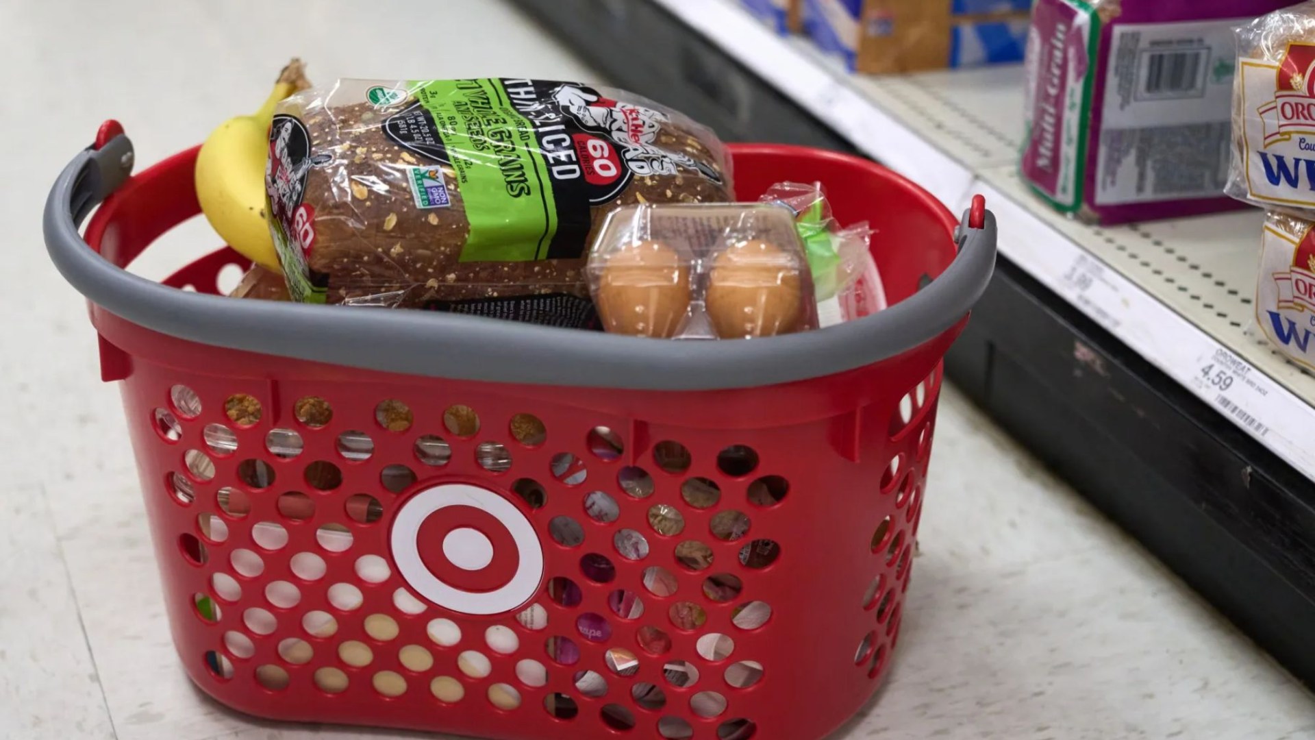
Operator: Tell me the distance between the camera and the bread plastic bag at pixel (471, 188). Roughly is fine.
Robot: 1.07 m
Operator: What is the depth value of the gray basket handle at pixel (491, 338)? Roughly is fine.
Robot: 1.00 m
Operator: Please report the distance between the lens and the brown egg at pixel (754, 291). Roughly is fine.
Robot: 1.01 m
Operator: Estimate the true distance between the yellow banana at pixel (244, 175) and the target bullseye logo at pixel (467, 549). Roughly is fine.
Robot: 0.29 m
